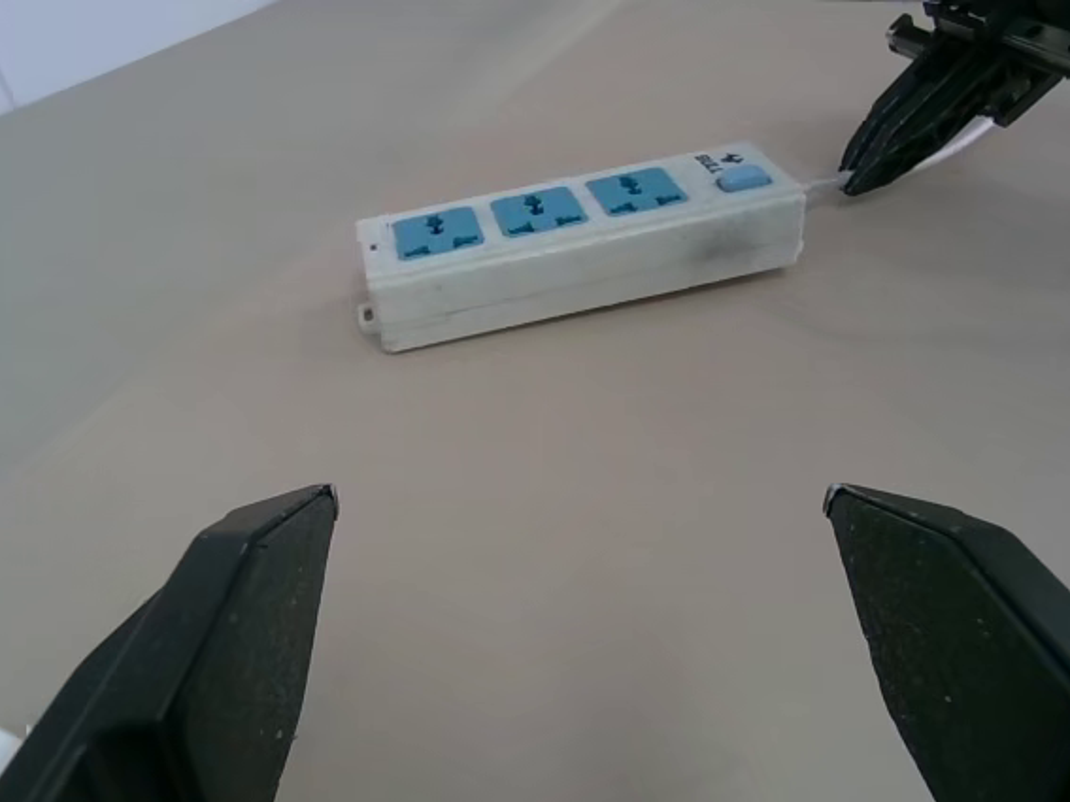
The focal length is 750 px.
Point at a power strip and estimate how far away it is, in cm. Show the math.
Position in the image: (595, 240)
Endpoints: (369, 288), (805, 197)
Size in the image = √((805 − 369)² + (288 − 197)²) = 445 px
Physical size ≈ 17.8 cm
Distance = focal length × physical size ÷ size in the image = 750 × 17.8 ÷ 445 = 30.0 cm
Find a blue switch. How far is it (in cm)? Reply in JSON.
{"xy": [742, 178], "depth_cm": 30.3}
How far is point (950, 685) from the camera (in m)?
0.075
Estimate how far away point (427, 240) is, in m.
0.303
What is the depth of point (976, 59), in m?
0.315
